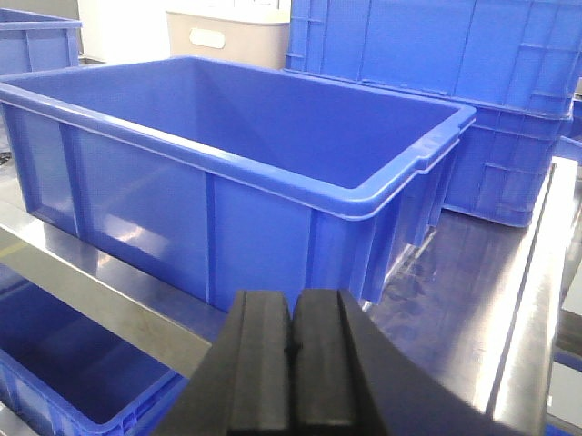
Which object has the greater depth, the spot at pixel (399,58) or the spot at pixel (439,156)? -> the spot at pixel (399,58)
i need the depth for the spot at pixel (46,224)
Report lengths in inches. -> 21.2 inches
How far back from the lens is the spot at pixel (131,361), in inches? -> 36.1 inches
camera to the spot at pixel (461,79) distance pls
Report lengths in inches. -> 23.8 inches
